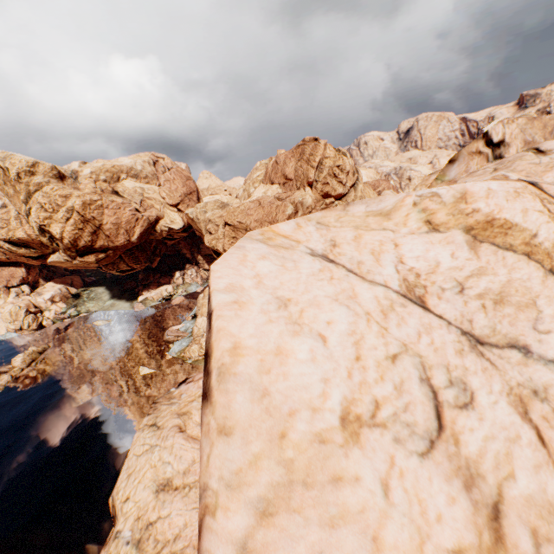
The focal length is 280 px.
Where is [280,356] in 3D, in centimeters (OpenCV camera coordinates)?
(7, 140, 489)

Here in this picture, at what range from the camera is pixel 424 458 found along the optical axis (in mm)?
4656

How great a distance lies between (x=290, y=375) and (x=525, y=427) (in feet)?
16.3

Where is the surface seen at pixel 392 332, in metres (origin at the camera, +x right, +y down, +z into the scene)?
(2.47, 1.20, 5.93)

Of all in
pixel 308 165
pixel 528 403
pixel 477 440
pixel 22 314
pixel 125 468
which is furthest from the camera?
pixel 22 314

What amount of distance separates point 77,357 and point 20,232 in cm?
3832

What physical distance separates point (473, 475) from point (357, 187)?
6778 centimetres

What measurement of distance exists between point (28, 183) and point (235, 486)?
8103cm

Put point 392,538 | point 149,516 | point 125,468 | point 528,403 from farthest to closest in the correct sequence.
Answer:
point 125,468
point 149,516
point 528,403
point 392,538

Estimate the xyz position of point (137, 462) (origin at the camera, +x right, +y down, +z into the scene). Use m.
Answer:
(-8.37, 11.12, 16.59)

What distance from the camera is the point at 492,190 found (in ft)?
26.2

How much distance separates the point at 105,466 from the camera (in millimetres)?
33688

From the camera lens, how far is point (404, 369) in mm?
5516

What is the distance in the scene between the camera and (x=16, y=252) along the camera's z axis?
73312 millimetres

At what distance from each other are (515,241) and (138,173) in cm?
8884

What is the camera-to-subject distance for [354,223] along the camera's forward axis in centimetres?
838

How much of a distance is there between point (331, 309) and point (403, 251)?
136 inches

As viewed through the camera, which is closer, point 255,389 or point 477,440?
point 255,389

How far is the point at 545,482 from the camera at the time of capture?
16.4 ft

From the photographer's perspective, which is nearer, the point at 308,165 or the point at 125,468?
the point at 125,468

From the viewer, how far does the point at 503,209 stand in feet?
25.6

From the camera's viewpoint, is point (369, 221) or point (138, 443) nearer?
point (369, 221)

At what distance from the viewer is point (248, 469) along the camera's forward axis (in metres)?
3.96
